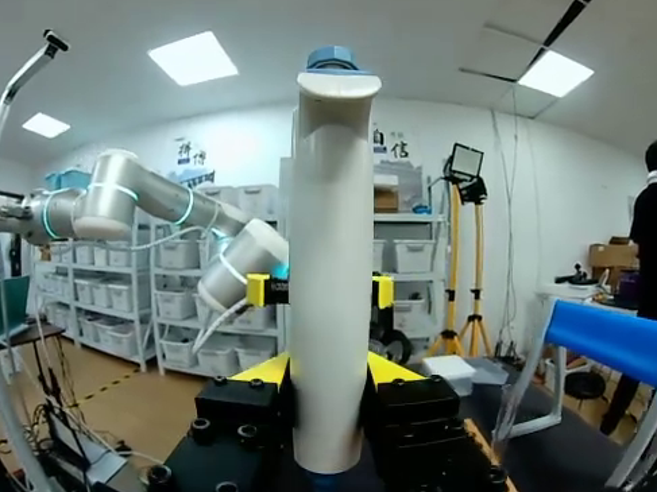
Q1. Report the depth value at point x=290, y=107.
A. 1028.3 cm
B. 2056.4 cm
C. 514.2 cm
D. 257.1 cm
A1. D

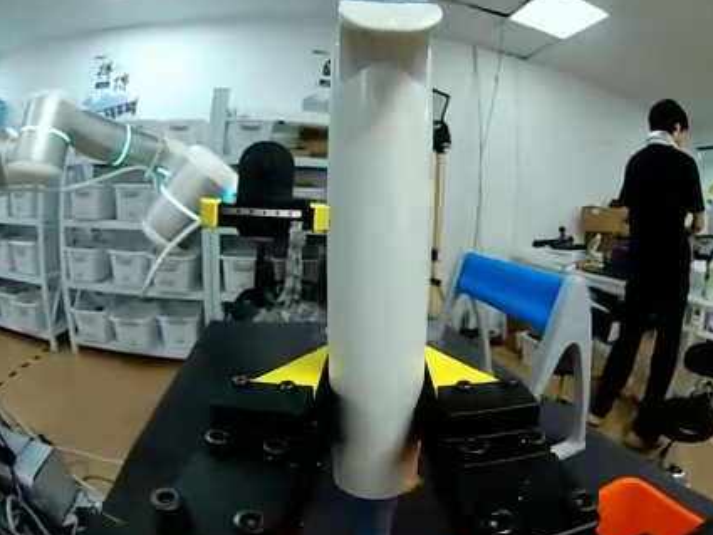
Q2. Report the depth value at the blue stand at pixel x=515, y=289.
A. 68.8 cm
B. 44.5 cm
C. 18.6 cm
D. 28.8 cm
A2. B

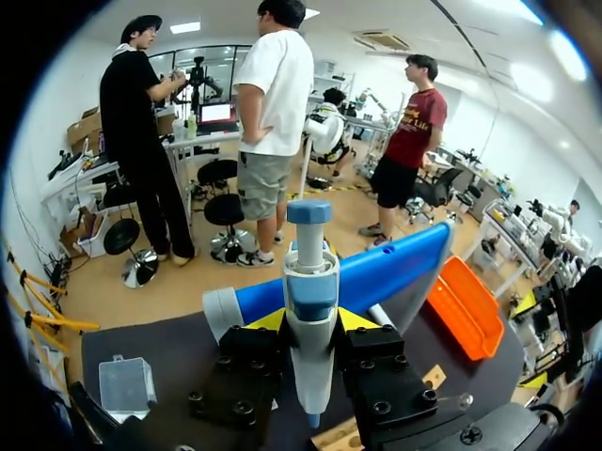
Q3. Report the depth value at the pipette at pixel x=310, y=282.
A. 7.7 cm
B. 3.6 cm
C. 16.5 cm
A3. A

